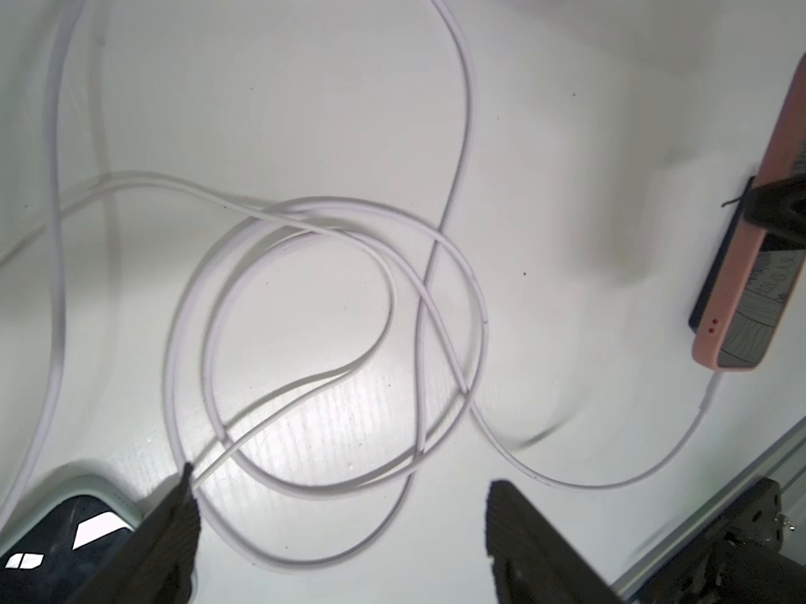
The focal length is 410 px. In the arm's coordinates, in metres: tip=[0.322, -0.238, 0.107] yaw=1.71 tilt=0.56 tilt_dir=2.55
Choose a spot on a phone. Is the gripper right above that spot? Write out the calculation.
Phone: pixel (755, 268)
Spot straight below the gripper: (262, 382)
Error right in the picture ≈ 0.257 m
Error up in the picture ≈ 0.046 m
Picture right, in the arm's axes = (cos(yaw), sin(yaw)) = (cos(1.71), sin(1.71)) = (-0.139, 0.990)
Picture up, in the arm's axes = (-sin(yaw), cos(yaw)) = (-0.990, -0.139)
Move = error right × picture right + error up × picture up = 0.257 × (-0.139, 0.990) + 0.046 × (-0.990, -0.139) = (-0.081, 0.248) m
New position = tip + move = (0.322, -0.238) + (-0.081, 0.248) = (0.241, 0.010) m
Distance to move = √((-0.081)² + 0.248²) = 0.261 m
Lined up (within 0.02 m)? 0.261 ≥ 0.02, so no
